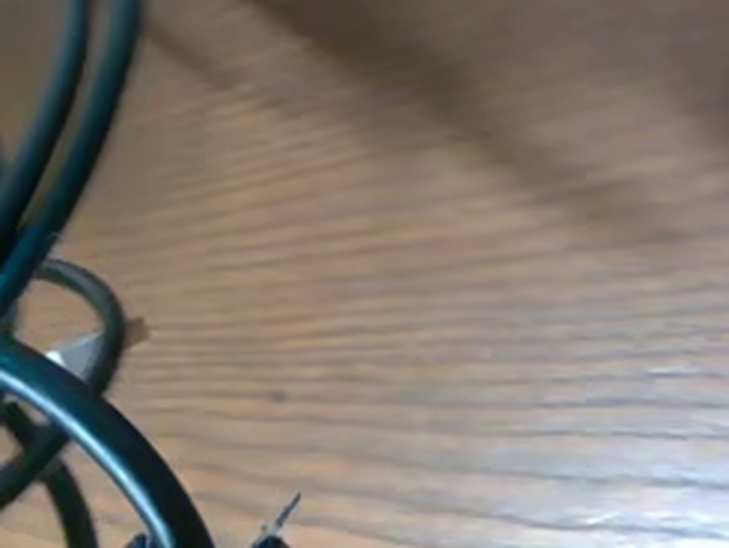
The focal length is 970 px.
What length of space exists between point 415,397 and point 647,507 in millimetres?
51

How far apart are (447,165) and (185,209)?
0.076 meters

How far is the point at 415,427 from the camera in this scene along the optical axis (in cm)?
21.5

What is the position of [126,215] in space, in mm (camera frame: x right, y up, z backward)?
(-67, 16, -262)

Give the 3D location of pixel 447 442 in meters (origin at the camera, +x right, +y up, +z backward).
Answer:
(0.017, -0.036, -0.211)

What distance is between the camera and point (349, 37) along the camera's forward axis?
0.223 metres

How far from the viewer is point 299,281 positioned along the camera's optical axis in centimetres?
23.1

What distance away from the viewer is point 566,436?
0.197m

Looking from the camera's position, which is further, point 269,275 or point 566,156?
point 269,275

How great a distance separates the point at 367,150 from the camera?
0.221 meters

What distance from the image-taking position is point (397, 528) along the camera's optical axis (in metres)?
0.217

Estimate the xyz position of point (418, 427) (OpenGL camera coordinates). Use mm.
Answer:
(11, -33, -214)

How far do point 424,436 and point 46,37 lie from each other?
0.166m

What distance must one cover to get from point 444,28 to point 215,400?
0.348ft

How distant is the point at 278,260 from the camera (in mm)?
234

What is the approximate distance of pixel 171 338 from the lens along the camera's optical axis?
0.831 feet

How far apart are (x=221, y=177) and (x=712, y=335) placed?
12.0 cm

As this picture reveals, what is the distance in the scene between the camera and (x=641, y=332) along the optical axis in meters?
0.190

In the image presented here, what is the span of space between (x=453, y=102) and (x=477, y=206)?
0.075 feet
